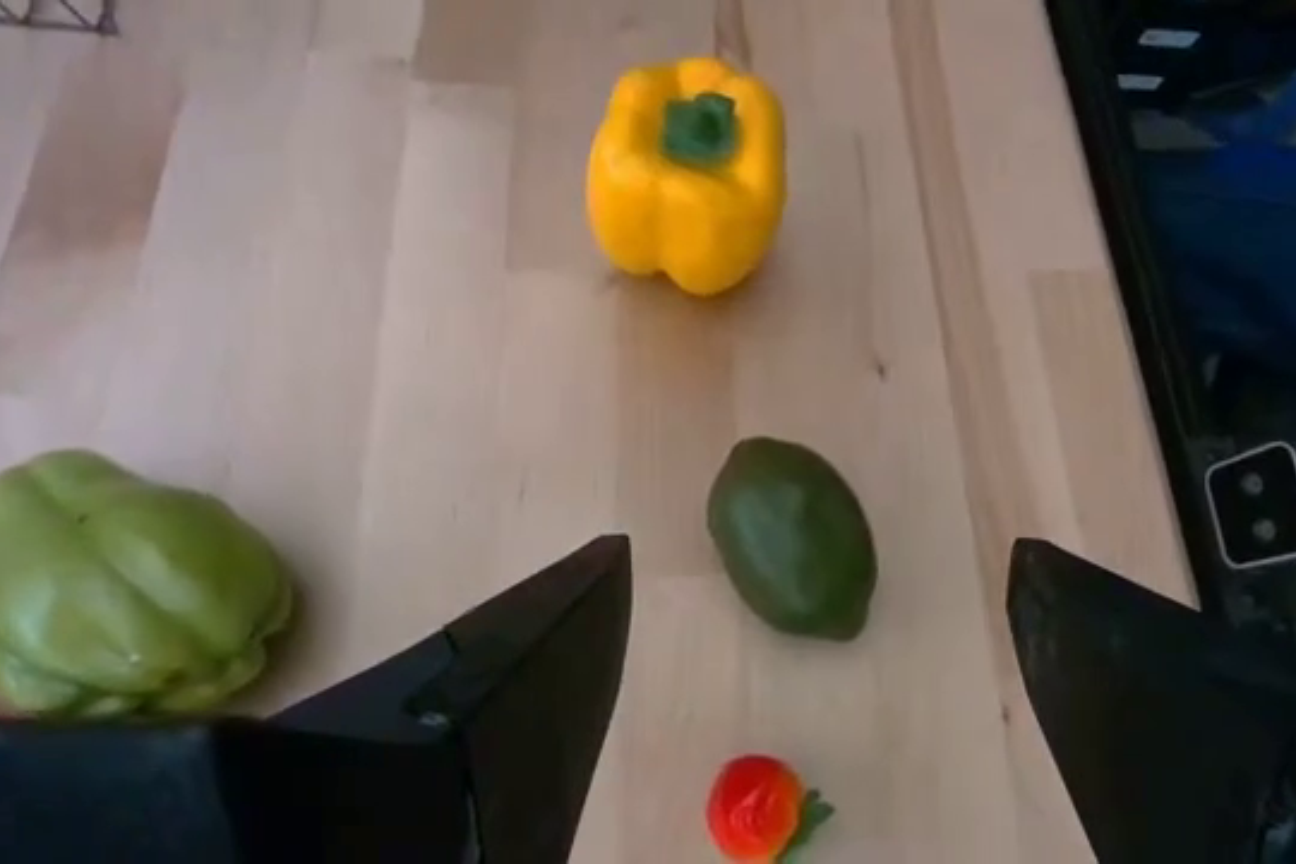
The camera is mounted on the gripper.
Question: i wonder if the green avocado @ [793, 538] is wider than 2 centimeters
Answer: Yes

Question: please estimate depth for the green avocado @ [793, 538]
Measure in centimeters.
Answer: Around 25.3 centimeters

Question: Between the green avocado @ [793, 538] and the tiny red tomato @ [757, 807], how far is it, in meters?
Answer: Around 0.084 meters

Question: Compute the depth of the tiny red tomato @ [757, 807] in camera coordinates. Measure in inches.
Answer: Around 9.4 inches

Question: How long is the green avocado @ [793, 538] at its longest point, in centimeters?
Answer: Around 7.5 centimeters

